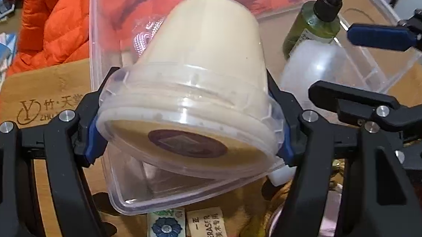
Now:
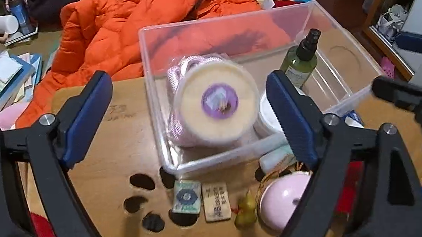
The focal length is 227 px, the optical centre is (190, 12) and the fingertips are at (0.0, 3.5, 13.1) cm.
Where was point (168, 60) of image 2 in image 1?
[136, 28]
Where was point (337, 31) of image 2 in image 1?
out of view
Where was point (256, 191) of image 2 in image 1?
[264, 215]
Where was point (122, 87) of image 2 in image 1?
[78, 69]
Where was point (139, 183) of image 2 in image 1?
[102, 205]
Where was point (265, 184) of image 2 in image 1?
[276, 203]
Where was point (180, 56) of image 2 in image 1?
[153, 21]
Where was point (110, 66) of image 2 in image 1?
[69, 42]
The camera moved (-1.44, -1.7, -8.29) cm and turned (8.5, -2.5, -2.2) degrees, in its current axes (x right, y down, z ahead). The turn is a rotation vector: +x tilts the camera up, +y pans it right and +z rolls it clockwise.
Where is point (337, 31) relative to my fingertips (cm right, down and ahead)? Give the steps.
Same point in image 1: out of view, so can't triangulate
Depth ≈ 26.0 cm
Right of the camera ≈ 19.9 cm
Down from the camera ≈ 2.5 cm
From the fingertips = (right, down, depth) - fingertips = (19.9, 2.5, 26.0) - (0.0, 3.5, 13.1) = (19.9, -1.0, 12.9) cm
Would the fingertips close on that exact spot? no
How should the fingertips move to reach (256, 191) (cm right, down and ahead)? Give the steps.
Same point in image 1: (264, 215)
Lens distortion: too large to triangulate
Depth ≈ 16.8 cm
Right of the camera ≈ 6.7 cm
Down from the camera ≈ 18.0 cm
From the fingertips = (right, down, depth) - fingertips = (6.7, 18.0, 16.8) - (0.0, 3.5, 13.1) = (6.7, 14.5, 3.7) cm
Would the fingertips close on that exact spot? no
